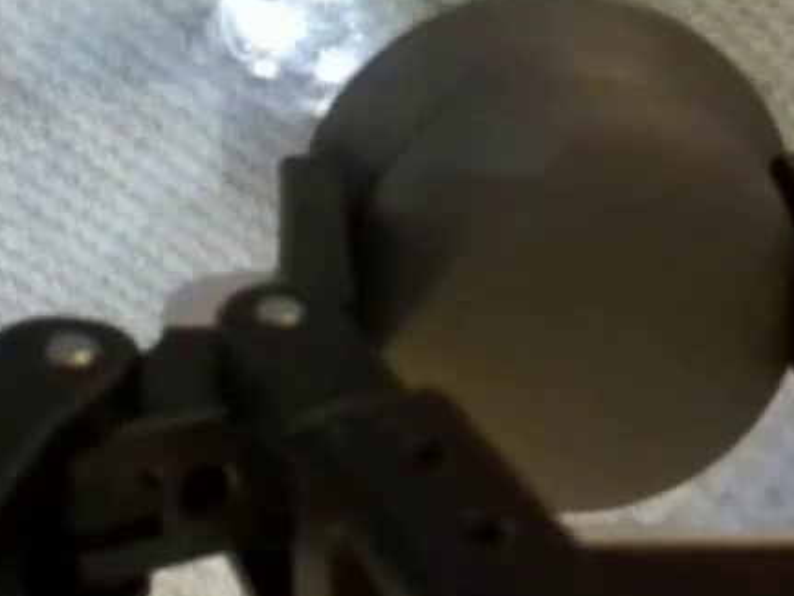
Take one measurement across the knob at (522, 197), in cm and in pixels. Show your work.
Actual span ≈ 6.1 cm
Opposite edges: (358, 76), (779, 386)
Apparent span = √((779 − 358)² + (386 − 76)²) = 523 px
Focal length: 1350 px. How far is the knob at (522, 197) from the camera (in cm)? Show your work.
Distance from the camera = focal length × actual span ÷ apparent span = 1350 × 6.1 ÷ 523 = 15.7 cm
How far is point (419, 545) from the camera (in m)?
0.09
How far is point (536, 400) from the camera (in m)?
0.15
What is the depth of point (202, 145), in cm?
25.2
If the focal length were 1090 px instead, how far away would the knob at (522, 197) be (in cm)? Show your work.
Distance from the camera = focal length × actual span ÷ apparent span = 1090 × 6.1 ÷ 523 = 12.7 cm
